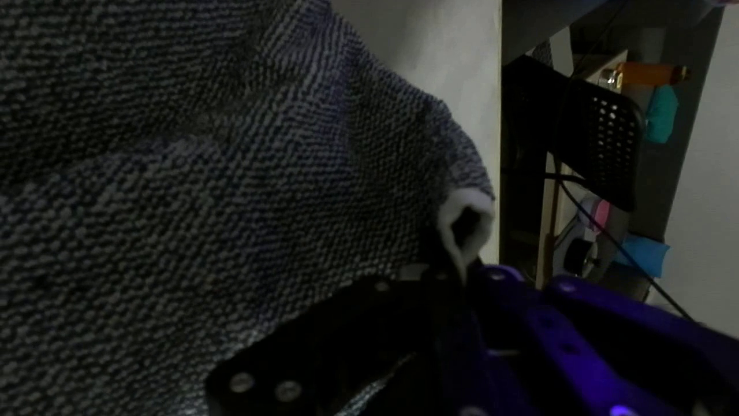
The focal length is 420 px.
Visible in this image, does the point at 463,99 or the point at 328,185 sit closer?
the point at 328,185

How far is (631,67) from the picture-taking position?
1.841 m

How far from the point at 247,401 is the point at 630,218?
3866mm

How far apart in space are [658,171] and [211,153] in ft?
11.839

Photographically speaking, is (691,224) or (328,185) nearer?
(328,185)

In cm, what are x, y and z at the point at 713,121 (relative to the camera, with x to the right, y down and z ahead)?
(219.7, -56.2, 272.0)

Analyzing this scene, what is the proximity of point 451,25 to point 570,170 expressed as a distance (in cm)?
116.1

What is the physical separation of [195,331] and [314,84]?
10.4cm

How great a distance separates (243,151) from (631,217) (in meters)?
3.824

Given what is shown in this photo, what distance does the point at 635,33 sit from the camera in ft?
6.845

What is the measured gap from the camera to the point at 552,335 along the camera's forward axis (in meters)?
0.093

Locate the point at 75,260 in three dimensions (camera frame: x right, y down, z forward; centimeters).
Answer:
(-8.6, 1.5, 12.3)

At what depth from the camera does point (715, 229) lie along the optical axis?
118.25 inches

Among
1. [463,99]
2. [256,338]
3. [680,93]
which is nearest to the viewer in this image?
[256,338]

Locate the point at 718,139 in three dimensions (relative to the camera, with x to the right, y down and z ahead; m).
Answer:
(2.253, -0.452, 2.747)

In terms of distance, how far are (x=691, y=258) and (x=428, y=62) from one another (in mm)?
3784

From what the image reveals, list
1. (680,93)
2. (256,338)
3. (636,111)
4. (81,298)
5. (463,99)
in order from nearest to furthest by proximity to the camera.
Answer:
(81,298)
(256,338)
(463,99)
(636,111)
(680,93)

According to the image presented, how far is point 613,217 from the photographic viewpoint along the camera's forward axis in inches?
104.39

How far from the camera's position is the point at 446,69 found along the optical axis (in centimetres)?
32.0

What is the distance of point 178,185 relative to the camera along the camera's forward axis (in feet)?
0.456

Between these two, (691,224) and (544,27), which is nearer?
(544,27)

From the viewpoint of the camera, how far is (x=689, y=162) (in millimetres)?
2915

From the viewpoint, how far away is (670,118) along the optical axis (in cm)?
263.9
